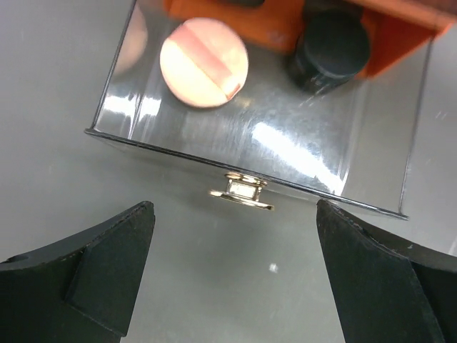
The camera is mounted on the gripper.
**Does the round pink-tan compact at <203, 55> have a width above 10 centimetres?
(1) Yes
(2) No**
(2)

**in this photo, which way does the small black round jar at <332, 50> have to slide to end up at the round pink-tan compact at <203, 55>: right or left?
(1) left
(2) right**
(1)

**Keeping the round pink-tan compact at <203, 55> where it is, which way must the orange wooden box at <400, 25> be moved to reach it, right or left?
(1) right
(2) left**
(2)

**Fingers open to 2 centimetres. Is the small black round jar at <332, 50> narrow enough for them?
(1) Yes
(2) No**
(2)

